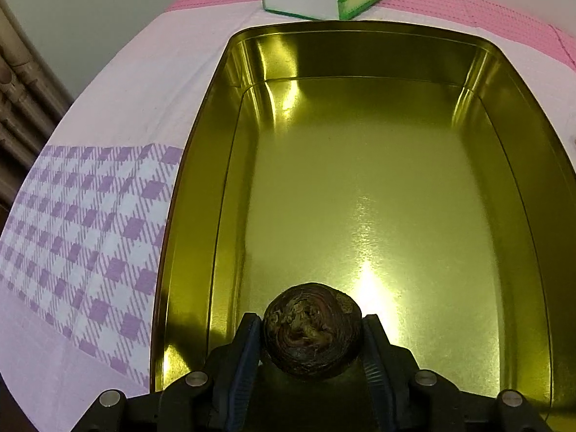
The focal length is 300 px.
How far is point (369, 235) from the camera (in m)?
0.145
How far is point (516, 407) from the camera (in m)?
0.057
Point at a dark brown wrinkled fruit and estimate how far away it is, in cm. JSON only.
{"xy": [313, 336], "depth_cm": 10.3}
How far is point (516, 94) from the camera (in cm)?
13.1
